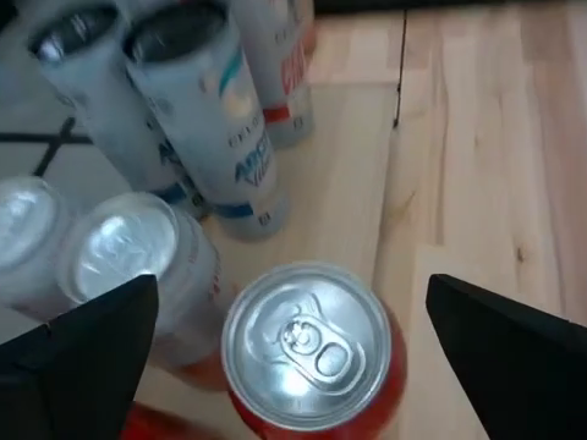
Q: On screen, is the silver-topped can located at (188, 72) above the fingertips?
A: Yes.
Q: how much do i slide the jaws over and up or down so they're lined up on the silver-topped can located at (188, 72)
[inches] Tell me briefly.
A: Translate 1.6 inches left and 2.3 inches up.
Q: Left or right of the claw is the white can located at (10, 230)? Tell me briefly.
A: Left for the white can located at (10, 230).
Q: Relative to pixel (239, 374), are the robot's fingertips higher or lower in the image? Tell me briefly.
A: In the image, the robot's fingertips appear higher than pixel (239, 374).
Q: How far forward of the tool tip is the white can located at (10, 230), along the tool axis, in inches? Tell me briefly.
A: About 3.0 inches along the axis.
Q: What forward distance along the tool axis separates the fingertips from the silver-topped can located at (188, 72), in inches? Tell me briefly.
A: Estimated 3.8 inches.
